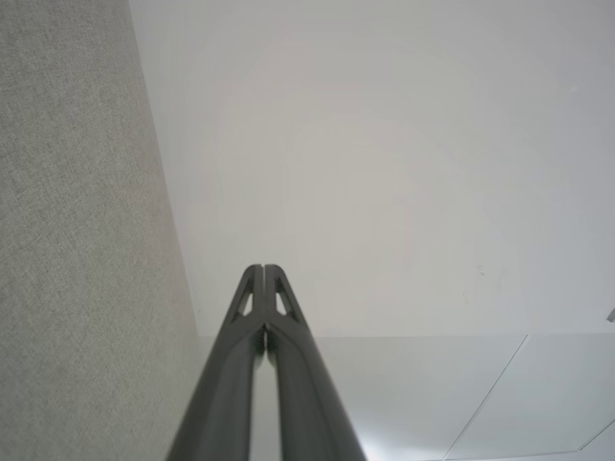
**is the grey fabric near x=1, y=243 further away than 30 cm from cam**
No

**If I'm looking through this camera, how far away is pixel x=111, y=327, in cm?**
Approximately 23.2 cm.

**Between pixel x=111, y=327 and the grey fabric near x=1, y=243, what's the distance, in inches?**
approx 4.8 in

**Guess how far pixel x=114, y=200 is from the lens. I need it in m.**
That's 0.237 m.

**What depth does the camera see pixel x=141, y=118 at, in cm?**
Roughly 30.0 cm.

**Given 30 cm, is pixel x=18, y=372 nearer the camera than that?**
Yes

